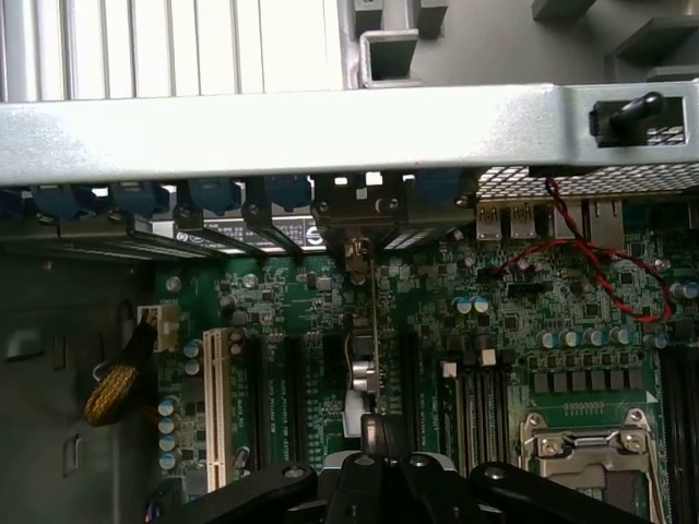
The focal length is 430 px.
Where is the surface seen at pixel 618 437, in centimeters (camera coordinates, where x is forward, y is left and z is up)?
(23.1, -14.7, -9.2)

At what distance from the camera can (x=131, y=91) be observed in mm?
255

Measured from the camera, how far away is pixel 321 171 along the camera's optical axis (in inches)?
3.41

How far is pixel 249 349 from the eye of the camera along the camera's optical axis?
0.23 m

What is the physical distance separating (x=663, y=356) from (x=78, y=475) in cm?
29.3

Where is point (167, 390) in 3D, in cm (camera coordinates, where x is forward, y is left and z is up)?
(23.1, 9.8, -6.6)

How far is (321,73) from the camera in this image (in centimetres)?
25.5

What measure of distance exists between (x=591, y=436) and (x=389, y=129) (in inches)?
8.80

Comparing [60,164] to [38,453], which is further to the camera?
[38,453]

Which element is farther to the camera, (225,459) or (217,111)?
(225,459)

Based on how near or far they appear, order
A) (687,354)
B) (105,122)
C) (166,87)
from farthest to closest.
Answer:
1. (166,87)
2. (687,354)
3. (105,122)

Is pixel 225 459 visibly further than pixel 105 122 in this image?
Yes

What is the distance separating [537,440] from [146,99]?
0.783 feet

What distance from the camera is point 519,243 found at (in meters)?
0.24

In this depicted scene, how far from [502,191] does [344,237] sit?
82 mm

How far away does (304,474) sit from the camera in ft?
0.33

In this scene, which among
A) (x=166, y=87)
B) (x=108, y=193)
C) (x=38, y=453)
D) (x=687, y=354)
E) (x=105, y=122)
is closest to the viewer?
(x=105, y=122)

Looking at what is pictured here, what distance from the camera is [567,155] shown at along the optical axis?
0.09 metres

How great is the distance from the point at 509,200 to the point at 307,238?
103 mm

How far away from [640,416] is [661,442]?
1.8 centimetres

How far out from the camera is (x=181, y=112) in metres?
0.09

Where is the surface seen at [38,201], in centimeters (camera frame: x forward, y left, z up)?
(11.3, 8.3, 1.8)

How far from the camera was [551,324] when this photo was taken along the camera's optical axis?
0.774 feet
